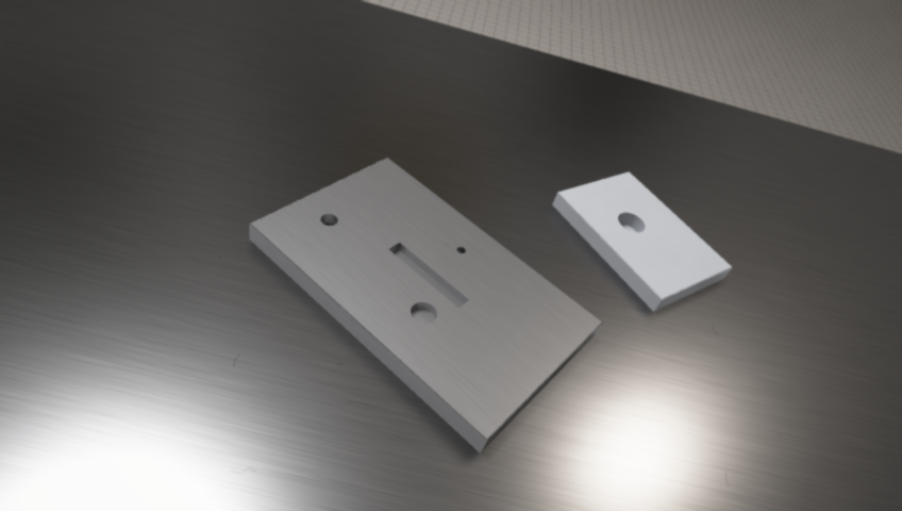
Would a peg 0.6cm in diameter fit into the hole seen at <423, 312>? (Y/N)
Y

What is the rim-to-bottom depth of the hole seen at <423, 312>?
0.5cm

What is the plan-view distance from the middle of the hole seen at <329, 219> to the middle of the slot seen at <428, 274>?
5.5cm

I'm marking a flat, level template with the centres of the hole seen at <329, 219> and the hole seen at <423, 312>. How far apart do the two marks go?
6.8cm

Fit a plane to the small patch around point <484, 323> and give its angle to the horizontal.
0 deg

